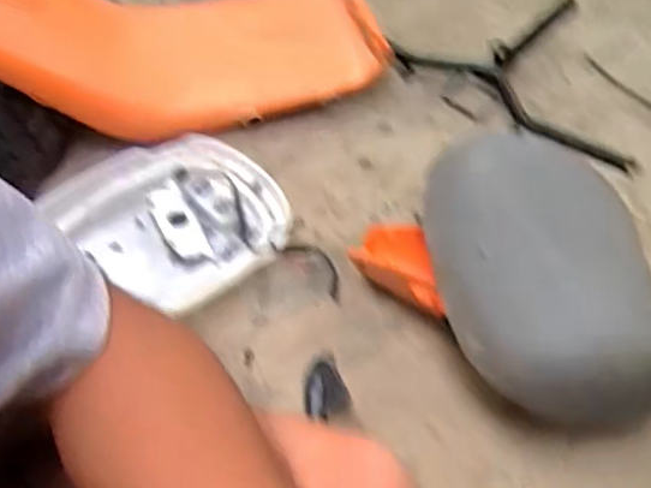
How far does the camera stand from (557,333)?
776mm

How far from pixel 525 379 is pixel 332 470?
49.2 cm

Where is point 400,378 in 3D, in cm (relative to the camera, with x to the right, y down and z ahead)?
(8.9, 16.0, 90.5)

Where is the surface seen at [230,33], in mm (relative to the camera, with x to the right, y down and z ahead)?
(-142, -313, 1105)

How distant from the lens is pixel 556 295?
785mm

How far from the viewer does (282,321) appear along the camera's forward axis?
0.939 m

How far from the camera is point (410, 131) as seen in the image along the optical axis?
1.132 meters

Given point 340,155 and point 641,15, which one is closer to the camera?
point 340,155

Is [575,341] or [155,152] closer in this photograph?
[575,341]

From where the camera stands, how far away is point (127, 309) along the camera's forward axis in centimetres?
34.4

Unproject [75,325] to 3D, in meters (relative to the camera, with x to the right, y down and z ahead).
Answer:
(-0.107, 0.035, 0.315)

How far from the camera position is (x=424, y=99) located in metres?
1.171

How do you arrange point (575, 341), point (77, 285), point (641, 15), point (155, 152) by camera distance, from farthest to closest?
point (641, 15)
point (155, 152)
point (575, 341)
point (77, 285)

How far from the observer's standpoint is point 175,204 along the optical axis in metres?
0.998

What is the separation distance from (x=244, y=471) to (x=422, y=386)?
2.045 ft

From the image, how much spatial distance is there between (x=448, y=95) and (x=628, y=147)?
0.271m

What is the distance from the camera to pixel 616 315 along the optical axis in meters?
0.768

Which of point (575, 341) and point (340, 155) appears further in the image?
point (340, 155)

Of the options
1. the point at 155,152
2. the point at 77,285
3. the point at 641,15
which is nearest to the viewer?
the point at 77,285

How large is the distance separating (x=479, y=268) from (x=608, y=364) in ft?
0.511

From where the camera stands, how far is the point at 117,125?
3.368 feet

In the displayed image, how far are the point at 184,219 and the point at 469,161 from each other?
1.224 ft

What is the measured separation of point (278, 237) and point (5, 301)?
667 millimetres
